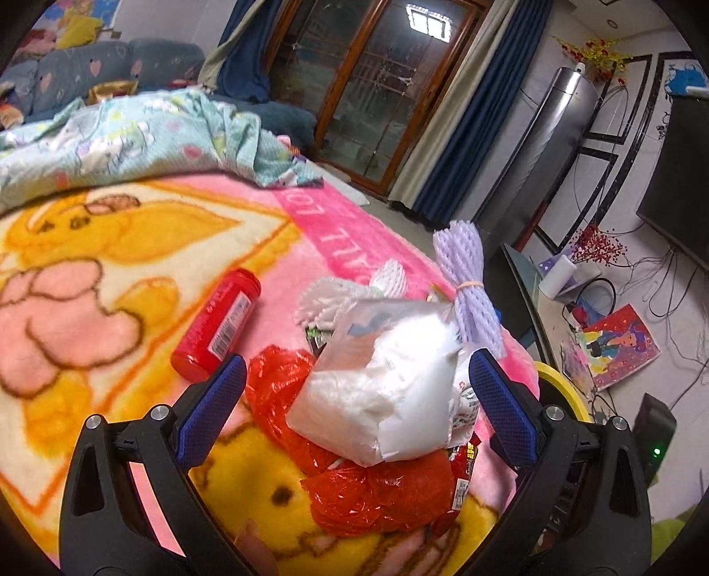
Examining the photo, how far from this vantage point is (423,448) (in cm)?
8.6

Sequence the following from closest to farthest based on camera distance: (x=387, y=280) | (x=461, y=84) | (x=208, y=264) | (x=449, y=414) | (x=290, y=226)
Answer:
(x=449, y=414), (x=208, y=264), (x=387, y=280), (x=290, y=226), (x=461, y=84)

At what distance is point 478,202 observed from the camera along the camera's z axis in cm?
204.9

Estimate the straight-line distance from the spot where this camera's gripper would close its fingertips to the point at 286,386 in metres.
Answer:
0.043

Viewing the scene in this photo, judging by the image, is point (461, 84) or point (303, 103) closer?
point (461, 84)

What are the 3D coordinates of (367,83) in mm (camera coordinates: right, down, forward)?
(117, -1797, 2001)

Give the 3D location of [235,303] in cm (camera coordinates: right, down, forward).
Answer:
(-8.4, 1.5, 18.0)

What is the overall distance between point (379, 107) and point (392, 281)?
2418 mm

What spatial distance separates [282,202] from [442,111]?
188.8 cm

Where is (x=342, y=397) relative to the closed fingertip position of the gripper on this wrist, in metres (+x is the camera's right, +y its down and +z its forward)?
(-0.004, 0.006, -0.040)

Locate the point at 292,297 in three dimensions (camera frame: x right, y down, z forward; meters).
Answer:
(-0.057, 0.014, 0.246)

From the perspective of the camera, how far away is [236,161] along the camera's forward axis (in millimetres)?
362

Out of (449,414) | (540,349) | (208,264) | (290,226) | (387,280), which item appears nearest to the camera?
(449,414)

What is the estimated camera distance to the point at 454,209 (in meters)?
2.089

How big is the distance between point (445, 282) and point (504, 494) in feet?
0.982

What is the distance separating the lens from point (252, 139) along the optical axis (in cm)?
37.4

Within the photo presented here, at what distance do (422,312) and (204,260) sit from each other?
21.8cm

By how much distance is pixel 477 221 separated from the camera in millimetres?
1838

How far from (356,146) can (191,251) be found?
8.081 feet

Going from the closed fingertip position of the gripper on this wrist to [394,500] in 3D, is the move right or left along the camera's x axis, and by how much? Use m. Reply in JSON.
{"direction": "right", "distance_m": 0.019}

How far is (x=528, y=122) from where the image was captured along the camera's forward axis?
1576mm

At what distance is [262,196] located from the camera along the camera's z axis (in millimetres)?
370

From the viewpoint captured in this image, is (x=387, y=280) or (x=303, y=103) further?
(x=303, y=103)

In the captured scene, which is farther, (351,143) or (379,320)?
(351,143)

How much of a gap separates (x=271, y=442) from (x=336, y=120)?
2.662 metres

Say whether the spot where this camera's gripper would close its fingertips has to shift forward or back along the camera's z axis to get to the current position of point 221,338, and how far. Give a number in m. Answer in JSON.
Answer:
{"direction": "forward", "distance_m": 0.025}

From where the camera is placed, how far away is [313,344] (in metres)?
0.209
